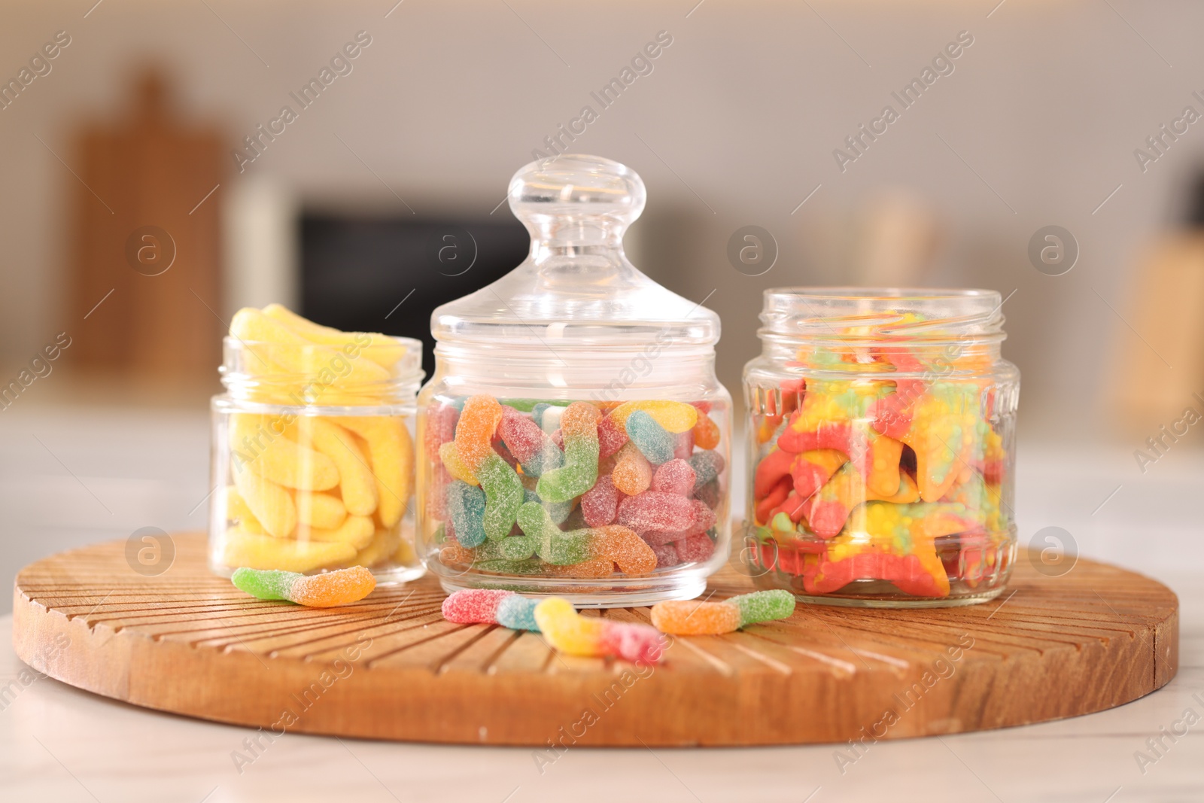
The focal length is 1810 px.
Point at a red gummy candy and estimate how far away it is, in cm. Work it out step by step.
Location: (655, 512)
Edge pixels: (618, 513), (692, 511)
Apparent size = sqrt((692 - 618)**2 + (513 - 511)**2) = 74 px
Real size ~ 2.7 cm
Depth = focal length * real size / apparent size = 1810 * 2.7 / 74 = 66.0 cm
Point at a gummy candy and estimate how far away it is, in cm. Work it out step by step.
Location: (722, 613)
Edge pixels: (653, 622), (794, 603)
Apparent size = sqrt((794 - 653)**2 + (622 - 603)**2) = 142 px
Real size ~ 4.9 cm
Depth = focal length * real size / apparent size = 1810 * 4.9 / 142 = 62.5 cm
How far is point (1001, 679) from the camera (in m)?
0.58
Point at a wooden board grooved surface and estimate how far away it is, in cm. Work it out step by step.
Location: (587, 694)
Edge pixels: (13, 643), (1177, 668)
Apparent size = sqrt((1177 - 13)**2 + (668 - 643)**2) = 1164 px
Real size ~ 37.7 cm
Depth = focal length * real size / apparent size = 1810 * 37.7 / 1164 = 58.6 cm
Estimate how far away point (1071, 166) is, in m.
1.63
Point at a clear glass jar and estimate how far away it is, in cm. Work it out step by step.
Location: (573, 412)
Edge pixels: (573, 156), (577, 603)
Apparent size = sqrt((577 - 573)**2 + (603 - 156)**2) = 447 px
Real size ~ 16.4 cm
Depth = focal length * real size / apparent size = 1810 * 16.4 / 447 = 66.4 cm
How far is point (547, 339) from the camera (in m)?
0.66
